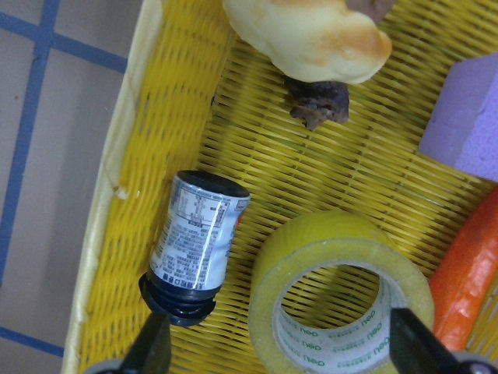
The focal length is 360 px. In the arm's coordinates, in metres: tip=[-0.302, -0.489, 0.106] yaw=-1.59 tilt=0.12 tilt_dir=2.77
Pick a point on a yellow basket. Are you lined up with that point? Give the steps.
Yellow basket: pixel (360, 167)
Going straight down, the gripper lands at: (275, 267)
Error right in the picture ≈ 0.059 m
Error up in the picture ≈ 0.052 m
Picture right, in the arm's axes = (cos(yaw), sin(yaw)) = (cos(-1.59), sin(-1.59)) = (-0.019, -1.000)
Picture up, in the arm's axes = (-sin(yaw), cos(yaw)) = (1.000, -0.019)
Move = error right * picture right + error up * picture up = 0.059 * (-0.019, -1.000) + 0.052 * (1.000, -0.019) = (0.051, -0.060) m
Target = tip + move = (-0.302, -0.489) + (0.051, -0.060) = (-0.251, -0.549) m
Distance to move = sqrt(0.051^2 + (-0.060)^2) = 0.079 m
Lined up (within 0.02 m)? 0.079 >= 0.02, so no
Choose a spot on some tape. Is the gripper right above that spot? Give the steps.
Tape: pixel (315, 241)
Going straight down, the gripper lands at: (275, 267)
Error right in the picture ≈ 0.023 m
Error up in the picture ≈ 0.016 m
Picture right, in the arm's axes = (cos(yaw), sin(yaw)) = (cos(-1.59), sin(-1.59)) = (-0.019, -1.000)
Picture up, in the arm's axes = (-sin(yaw), cos(yaw)) = (1.000, -0.019)
Move = error right * picture right + error up * picture up = 0.023 * (-0.019, -1.000) + 0.016 * (1.000, -0.019) = (0.016, -0.023) m
Target = tip + move = (-0.302, -0.489) + (0.016, -0.023) = (-0.286, -0.512) m
Distance to move = sqrt(0.016^2 + (-0.023)^2) = 0.028 m
Lined up (within 0.02 m)? 0.028 >= 0.02, so no
